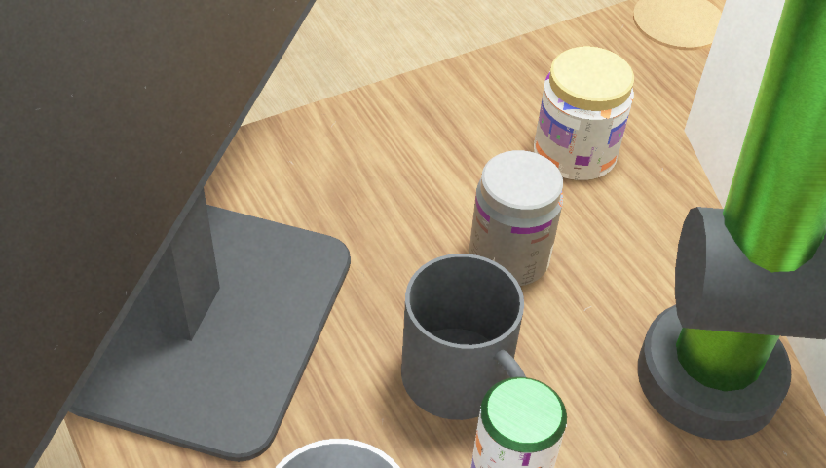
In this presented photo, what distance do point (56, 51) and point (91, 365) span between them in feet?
0.678

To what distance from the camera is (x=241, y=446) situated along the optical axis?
0.746 meters

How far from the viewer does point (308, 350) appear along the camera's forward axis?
0.802 m

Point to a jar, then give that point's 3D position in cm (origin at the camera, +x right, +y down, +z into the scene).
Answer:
(517, 214), at (8.0, -1.5, 79.4)

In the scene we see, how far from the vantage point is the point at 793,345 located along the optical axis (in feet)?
2.727

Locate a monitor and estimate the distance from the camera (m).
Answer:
(129, 192), 0.609 m

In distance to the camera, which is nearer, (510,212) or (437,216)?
(510,212)

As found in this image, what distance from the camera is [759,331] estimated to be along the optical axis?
0.695 metres

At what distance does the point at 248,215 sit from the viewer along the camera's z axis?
89.1 centimetres

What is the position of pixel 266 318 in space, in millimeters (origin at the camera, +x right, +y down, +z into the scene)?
(-116, 67, 821)

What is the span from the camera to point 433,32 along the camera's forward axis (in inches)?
85.08

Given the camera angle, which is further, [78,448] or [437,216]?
[437,216]

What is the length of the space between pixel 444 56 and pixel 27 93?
167.7cm

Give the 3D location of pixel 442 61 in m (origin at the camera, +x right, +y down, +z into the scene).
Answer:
(0.030, -0.174, 1.051)

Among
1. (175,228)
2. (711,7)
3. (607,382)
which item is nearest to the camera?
(175,228)

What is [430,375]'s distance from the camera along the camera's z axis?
745 millimetres

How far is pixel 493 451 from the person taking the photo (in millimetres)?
630

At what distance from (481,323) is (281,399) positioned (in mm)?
166

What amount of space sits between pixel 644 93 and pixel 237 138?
1.321 feet
